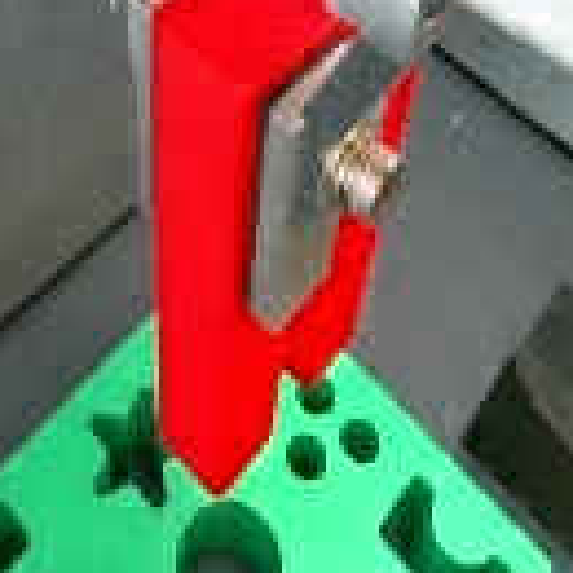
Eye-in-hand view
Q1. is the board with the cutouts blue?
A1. no, it's green

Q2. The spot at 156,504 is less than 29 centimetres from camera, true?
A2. no

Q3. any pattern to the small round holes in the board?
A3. Three small round holes are clustered together in a triangle.

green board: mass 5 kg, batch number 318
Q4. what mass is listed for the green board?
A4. The green board's mass is listed as 5 kg.

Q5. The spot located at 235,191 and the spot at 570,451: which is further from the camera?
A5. the spot at 570,451

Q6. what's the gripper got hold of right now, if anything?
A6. nothing that I can see

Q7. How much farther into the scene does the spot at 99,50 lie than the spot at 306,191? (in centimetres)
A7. 35 centimetres

